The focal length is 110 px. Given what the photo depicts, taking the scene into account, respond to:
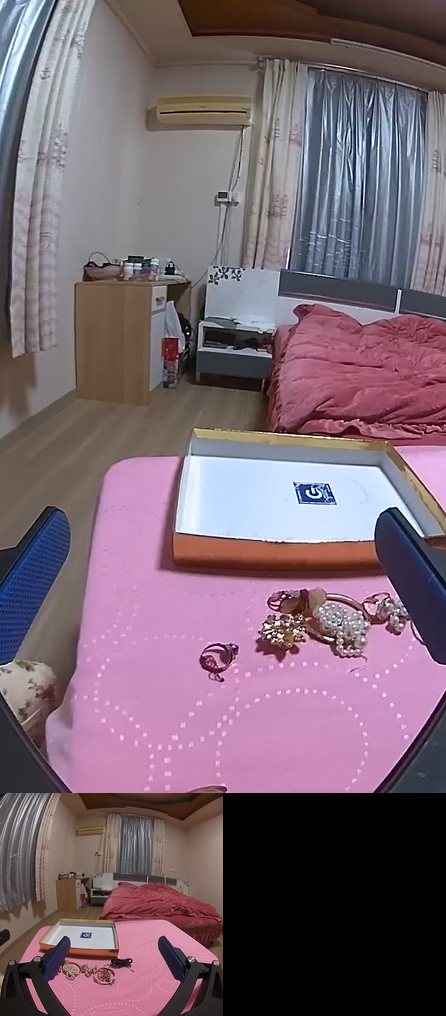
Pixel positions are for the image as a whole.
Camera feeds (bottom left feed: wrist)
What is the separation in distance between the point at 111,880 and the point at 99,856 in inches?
28.26

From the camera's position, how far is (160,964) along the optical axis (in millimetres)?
257

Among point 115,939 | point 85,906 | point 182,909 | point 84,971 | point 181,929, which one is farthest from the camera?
point 85,906

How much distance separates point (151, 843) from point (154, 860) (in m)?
0.487

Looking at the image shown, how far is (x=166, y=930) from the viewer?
469 mm

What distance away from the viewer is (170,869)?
7.871 feet

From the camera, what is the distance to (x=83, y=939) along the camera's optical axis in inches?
14.98

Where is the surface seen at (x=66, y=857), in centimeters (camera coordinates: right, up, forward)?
(-104.8, 110.7, 215.8)

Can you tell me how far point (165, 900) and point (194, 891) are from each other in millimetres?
1893

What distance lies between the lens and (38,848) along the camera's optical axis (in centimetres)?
102.4

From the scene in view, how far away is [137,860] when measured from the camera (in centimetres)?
248.1

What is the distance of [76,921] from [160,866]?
2.627m

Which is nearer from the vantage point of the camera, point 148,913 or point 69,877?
point 148,913

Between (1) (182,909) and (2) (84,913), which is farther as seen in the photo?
(2) (84,913)

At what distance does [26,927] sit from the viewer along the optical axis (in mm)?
1123

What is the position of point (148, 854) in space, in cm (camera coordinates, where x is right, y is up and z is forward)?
(93.4, 128.8, 240.4)

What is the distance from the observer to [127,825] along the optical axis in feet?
7.352
